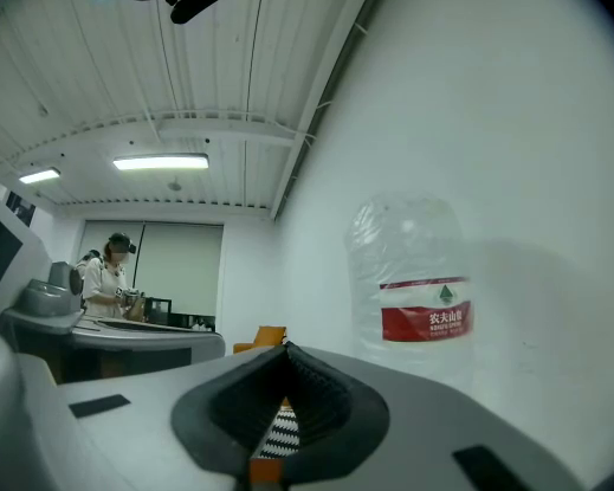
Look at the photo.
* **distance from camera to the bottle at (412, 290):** 10.6 in
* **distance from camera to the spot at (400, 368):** 9.8 in
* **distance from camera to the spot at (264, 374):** 3.1 in
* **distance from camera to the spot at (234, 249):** 122.9 in
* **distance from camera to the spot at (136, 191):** 96.0 in
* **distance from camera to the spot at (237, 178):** 101.6 in
